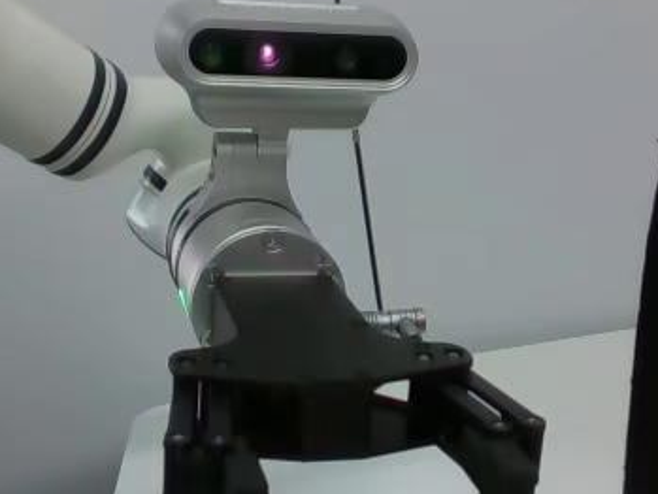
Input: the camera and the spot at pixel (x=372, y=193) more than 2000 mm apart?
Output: No
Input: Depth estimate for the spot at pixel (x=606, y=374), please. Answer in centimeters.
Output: Roughly 77.4 cm
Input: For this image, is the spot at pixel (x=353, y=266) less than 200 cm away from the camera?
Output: Yes
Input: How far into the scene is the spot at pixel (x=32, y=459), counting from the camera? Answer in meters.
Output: Roughly 0.846 m
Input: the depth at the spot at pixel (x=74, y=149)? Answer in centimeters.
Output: Roughly 51.4 cm
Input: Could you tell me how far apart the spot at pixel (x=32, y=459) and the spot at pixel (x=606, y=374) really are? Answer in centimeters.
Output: Roughly 42.0 cm
